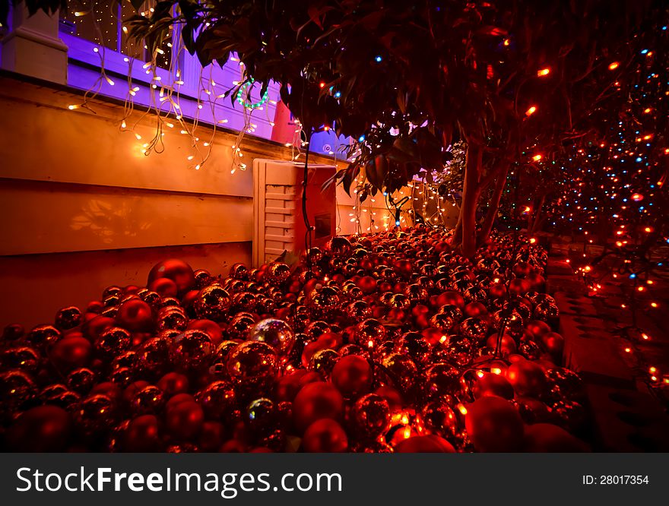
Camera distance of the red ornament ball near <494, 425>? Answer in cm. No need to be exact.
70 cm
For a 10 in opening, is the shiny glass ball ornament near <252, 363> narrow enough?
yes
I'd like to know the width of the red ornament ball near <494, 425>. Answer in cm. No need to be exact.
13 cm
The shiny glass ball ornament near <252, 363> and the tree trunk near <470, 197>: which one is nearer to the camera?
the shiny glass ball ornament
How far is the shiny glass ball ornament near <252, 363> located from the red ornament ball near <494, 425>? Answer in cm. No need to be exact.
52 cm
